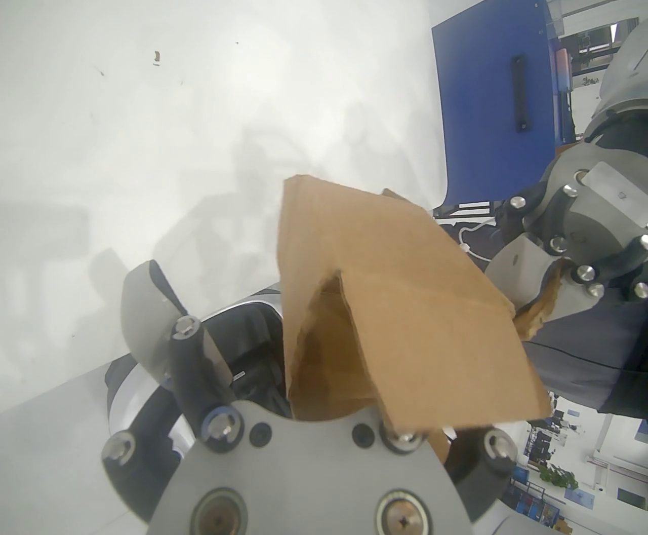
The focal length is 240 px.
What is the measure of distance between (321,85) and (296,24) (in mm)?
66

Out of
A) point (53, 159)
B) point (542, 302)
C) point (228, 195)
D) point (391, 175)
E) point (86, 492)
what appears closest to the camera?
point (542, 302)

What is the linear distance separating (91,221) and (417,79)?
530 mm

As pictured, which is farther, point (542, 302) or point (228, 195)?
point (228, 195)

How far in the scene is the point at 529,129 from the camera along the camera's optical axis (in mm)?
445

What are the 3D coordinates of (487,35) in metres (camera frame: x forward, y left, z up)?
(0.431, -0.342, 0.458)

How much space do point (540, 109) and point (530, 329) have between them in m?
0.56

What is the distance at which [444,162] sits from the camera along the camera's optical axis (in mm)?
514

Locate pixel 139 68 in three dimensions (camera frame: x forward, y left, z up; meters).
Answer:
(0.168, 0.131, 0.149)

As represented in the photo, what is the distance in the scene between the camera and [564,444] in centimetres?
522.7

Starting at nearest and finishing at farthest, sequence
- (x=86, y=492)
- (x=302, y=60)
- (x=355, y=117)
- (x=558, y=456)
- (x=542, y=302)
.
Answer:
(x=542, y=302)
(x=302, y=60)
(x=355, y=117)
(x=86, y=492)
(x=558, y=456)

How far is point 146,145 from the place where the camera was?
0.581 feet

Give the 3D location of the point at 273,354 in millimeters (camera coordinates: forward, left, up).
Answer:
(720, 124, -260)

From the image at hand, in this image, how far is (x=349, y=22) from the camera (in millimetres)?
303

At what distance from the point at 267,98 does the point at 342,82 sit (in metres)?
0.13

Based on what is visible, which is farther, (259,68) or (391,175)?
(391,175)

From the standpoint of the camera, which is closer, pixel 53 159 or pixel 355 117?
pixel 53 159

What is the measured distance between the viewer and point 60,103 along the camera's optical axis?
141 millimetres

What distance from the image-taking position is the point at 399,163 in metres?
0.40

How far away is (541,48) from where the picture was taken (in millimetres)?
390

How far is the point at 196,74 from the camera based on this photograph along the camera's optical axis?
0.19m

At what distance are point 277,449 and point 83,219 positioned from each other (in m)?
0.20

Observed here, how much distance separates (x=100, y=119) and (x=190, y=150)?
0.202 feet
